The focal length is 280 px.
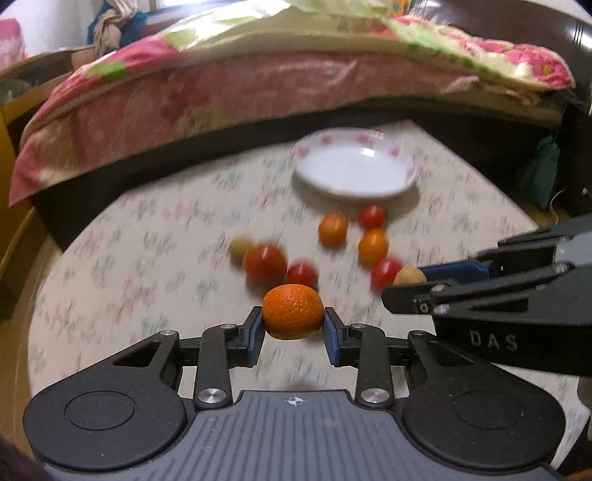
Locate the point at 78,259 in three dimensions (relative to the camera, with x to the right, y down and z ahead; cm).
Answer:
(-30.3, 1.3, 29.9)

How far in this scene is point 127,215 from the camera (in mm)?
343

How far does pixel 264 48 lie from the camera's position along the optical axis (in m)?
0.366

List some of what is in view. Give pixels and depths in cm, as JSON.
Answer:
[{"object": "tablecloth", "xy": [148, 296], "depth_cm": 25.5}]

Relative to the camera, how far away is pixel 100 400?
4.9 cm

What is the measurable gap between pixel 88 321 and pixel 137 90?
0.341 meters

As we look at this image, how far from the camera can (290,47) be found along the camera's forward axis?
1.239ft

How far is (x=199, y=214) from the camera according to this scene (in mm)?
341

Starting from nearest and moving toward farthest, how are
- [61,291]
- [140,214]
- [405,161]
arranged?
[61,291], [140,214], [405,161]

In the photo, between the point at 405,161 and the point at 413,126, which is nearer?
the point at 405,161

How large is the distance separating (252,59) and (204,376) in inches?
18.16

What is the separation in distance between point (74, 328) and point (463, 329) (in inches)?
13.59

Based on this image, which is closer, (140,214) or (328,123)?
(140,214)

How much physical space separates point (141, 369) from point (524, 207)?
4.047 ft

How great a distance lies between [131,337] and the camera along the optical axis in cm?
22.3

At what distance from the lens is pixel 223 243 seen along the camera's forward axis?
1.003 ft

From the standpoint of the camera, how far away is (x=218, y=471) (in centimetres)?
3.7

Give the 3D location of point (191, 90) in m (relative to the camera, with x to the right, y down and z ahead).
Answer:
(-0.162, -0.248, 0.357)
